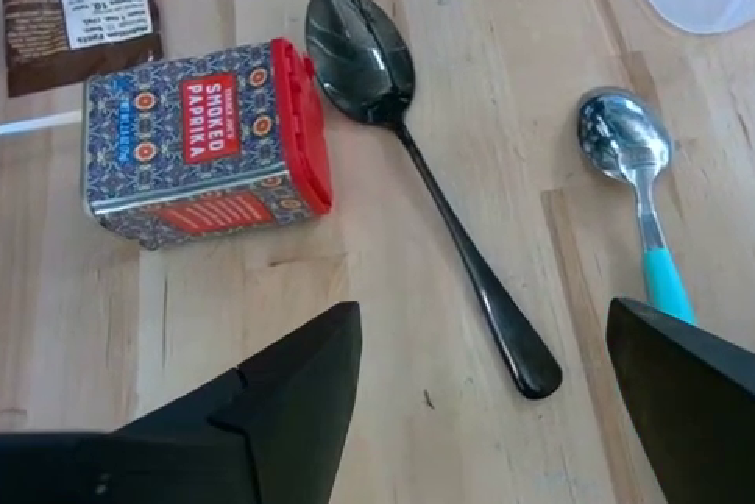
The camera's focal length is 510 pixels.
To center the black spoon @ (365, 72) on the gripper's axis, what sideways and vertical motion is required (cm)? left 4.7; up 4.7
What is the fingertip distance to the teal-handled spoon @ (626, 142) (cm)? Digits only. 14.3
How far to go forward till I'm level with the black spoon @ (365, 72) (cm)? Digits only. 14.0
